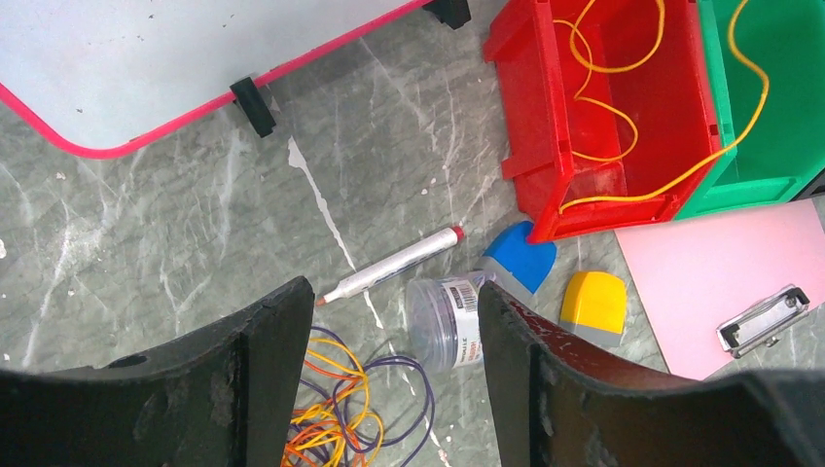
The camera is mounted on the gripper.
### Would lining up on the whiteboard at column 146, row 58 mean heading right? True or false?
false

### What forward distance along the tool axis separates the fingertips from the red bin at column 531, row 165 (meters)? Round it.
0.13m

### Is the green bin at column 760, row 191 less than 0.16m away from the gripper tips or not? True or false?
false

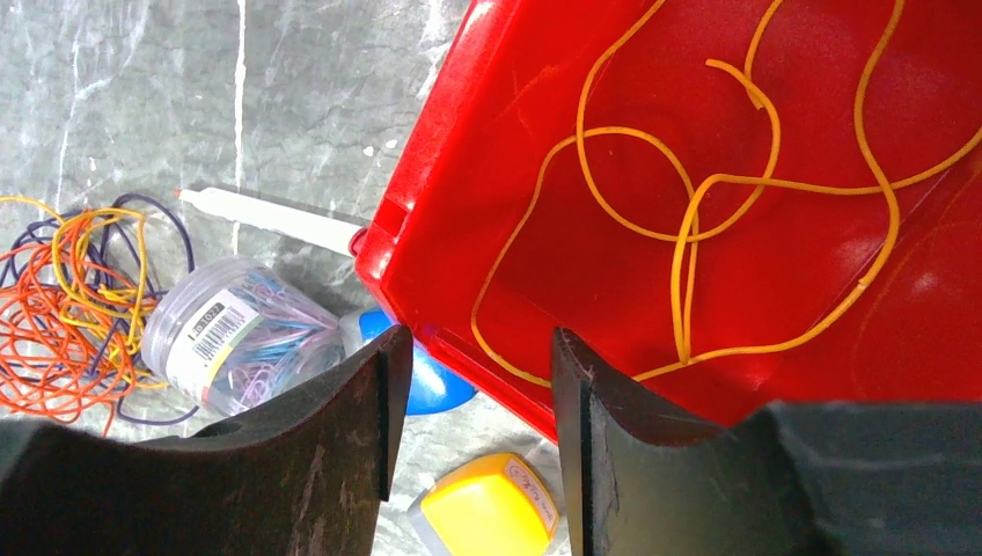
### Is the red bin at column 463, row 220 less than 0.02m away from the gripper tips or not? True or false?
false

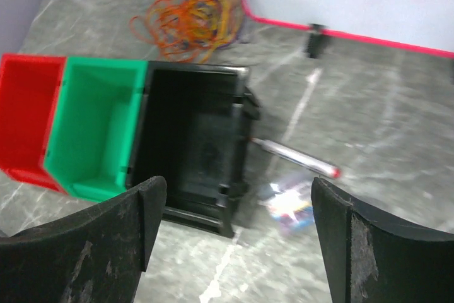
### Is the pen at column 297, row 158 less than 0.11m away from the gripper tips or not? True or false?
false

